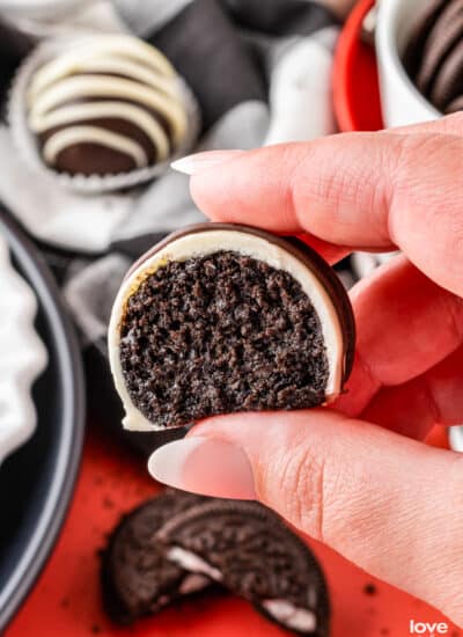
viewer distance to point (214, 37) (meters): 0.309
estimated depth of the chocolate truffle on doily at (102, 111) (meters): 0.296
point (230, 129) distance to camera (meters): 0.304
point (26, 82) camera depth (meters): 0.309
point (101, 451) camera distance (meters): 0.289
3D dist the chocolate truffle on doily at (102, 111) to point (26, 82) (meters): 0.024
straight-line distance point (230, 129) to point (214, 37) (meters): 0.023
